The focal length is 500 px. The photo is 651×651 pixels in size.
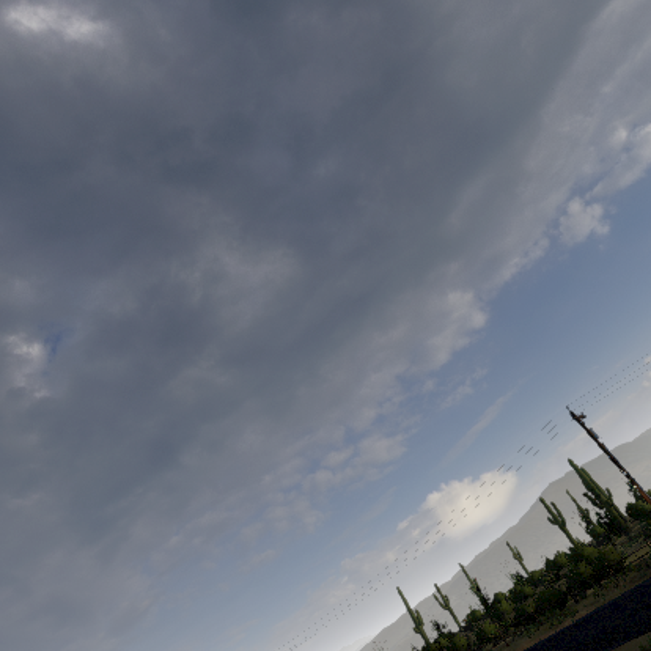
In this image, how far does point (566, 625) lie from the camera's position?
23.3 meters

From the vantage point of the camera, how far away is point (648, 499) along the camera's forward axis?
84.3ft

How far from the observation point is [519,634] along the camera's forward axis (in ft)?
94.0

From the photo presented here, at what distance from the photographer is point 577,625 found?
69.8ft

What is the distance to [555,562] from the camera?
186 ft

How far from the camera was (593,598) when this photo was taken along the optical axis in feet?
80.2

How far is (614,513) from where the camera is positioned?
48.0 metres
